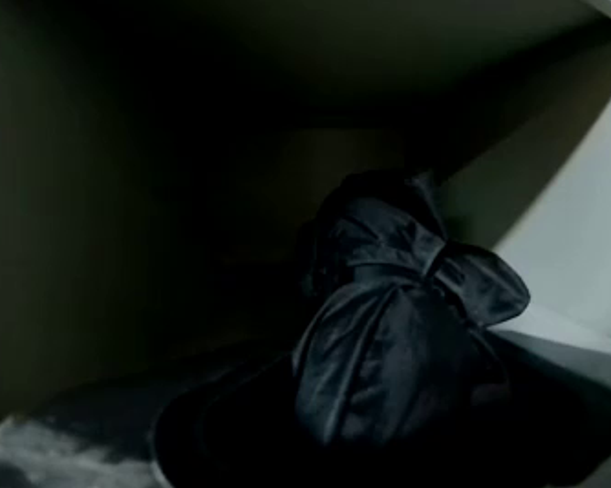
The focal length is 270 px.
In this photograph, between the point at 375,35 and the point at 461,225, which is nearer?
the point at 375,35

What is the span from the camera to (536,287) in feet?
0.57

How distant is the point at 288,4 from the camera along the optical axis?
0.409 feet

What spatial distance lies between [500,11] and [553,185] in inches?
5.03

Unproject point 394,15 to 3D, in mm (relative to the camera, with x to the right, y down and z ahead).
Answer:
(46, -137, 125)

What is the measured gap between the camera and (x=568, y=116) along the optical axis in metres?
0.11

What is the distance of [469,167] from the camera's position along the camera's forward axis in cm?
24.2

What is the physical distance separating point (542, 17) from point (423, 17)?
7.7 centimetres

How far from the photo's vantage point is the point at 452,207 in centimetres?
28.3

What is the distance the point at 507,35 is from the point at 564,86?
2.17 inches

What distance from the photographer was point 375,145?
14.89 inches

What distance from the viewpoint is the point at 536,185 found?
157 millimetres

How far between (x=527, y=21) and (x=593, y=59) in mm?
50

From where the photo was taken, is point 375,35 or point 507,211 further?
point 507,211

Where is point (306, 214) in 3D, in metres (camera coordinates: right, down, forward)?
(0.001, -0.042, 0.403)

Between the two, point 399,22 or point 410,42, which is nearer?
point 399,22

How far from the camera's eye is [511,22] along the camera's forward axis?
0.341 feet
